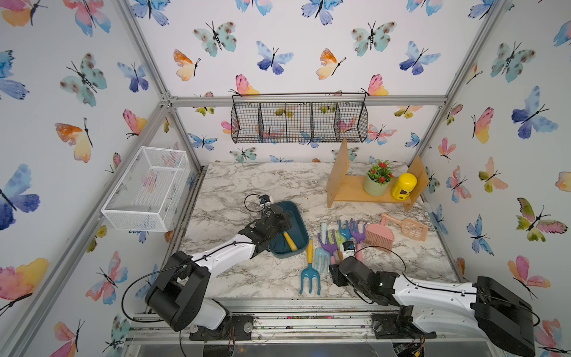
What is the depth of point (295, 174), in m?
1.19
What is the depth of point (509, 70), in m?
0.70
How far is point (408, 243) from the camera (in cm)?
95.1
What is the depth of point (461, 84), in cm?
88.5
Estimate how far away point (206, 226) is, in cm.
100.2
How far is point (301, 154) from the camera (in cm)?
120.2
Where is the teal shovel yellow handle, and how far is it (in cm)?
(293, 247), 91.1 cm
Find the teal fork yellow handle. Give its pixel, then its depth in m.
(310, 273), 0.852 m
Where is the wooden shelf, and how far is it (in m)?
(341, 187), 1.047 m
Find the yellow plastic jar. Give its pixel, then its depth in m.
(407, 182), 0.923 m
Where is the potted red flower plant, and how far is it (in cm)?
(378, 178), 92.1 cm
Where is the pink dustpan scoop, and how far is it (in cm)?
(419, 231), 98.2 cm
